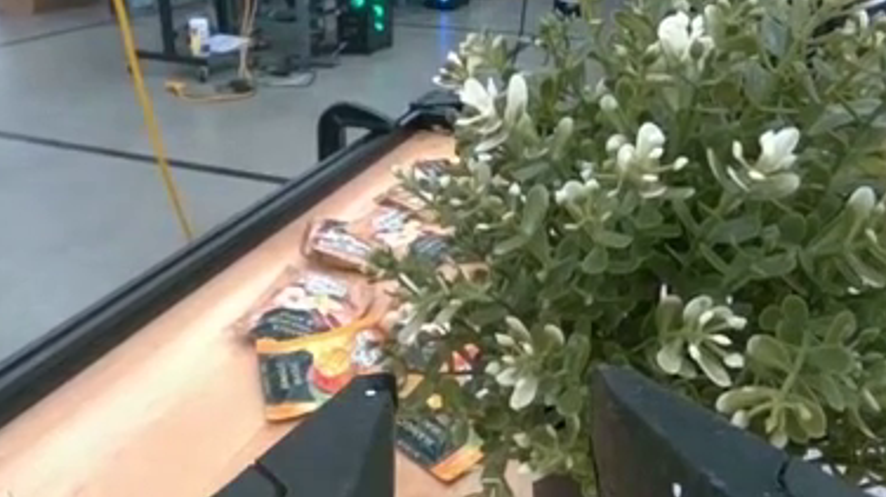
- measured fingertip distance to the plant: 0.102 metres
